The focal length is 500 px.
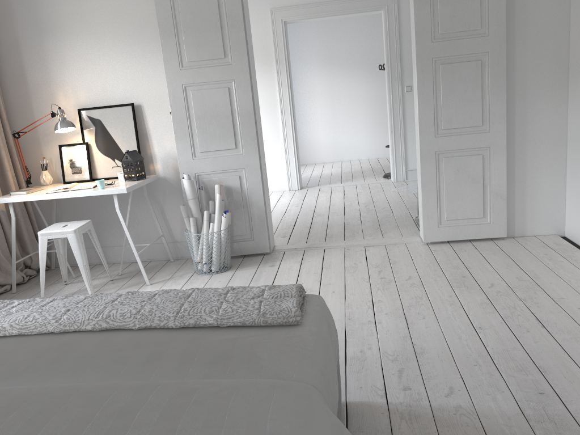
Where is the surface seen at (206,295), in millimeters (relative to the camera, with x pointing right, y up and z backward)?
(-317, -296, -1902)

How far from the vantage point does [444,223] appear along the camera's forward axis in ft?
13.6

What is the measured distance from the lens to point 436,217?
163 inches

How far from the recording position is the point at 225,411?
1.22m

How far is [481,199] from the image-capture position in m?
4.06

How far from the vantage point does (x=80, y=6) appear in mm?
4086

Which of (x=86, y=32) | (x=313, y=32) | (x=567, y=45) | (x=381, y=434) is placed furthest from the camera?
(x=313, y=32)

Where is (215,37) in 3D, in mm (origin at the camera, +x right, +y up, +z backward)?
(-588, 1412, -3944)

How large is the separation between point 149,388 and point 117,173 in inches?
130

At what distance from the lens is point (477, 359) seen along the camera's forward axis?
94.4 inches

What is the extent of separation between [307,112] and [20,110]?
20.3 ft

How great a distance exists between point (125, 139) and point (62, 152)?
56cm

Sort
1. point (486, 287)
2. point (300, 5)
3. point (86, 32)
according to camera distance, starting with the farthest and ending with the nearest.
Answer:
point (300, 5) → point (86, 32) → point (486, 287)

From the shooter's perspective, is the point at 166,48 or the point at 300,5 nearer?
the point at 166,48

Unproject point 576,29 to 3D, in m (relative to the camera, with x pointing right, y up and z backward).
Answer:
(2.09, 1.36, -3.65)

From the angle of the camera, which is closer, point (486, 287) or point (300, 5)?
point (486, 287)

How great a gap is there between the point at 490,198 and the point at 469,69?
3.37 ft

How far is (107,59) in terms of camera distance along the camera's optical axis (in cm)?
416

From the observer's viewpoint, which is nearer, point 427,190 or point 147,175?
point 427,190

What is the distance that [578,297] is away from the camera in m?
2.94

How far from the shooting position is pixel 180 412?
120 centimetres

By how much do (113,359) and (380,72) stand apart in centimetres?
883

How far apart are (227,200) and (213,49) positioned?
1.22 m
